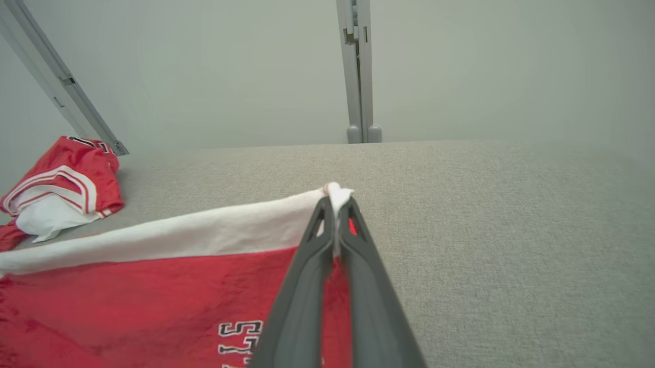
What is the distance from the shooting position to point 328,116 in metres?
0.782

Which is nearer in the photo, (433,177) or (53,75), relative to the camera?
(433,177)

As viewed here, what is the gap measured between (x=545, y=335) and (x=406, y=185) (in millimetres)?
198

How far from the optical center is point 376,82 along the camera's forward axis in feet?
2.259

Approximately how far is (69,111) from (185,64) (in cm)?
47.7

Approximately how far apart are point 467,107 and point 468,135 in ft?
0.290

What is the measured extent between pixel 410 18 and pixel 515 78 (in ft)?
0.980

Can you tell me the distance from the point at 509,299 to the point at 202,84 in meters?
0.898

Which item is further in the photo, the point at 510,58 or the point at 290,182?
the point at 510,58

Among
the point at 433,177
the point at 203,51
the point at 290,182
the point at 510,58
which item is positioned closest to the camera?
the point at 433,177

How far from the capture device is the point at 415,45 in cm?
61.3

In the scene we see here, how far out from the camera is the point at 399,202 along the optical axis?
31.1cm

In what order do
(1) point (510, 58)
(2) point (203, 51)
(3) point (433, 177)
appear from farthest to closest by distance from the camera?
(2) point (203, 51) → (1) point (510, 58) → (3) point (433, 177)

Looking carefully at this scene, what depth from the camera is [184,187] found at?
40.2 cm

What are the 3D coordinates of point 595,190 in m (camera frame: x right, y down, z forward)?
(0.324, 0.009, 0.293)

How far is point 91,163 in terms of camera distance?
1.295 feet

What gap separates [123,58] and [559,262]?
3.709 feet

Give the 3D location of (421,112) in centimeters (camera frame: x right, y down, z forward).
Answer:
(26.8, -20.0, 71.5)

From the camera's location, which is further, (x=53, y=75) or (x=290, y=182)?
(x=53, y=75)

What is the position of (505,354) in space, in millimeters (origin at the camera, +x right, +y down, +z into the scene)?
(132, 128, 182)

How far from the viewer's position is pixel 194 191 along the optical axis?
390 millimetres

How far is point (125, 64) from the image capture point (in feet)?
2.591

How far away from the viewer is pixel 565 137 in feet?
2.184
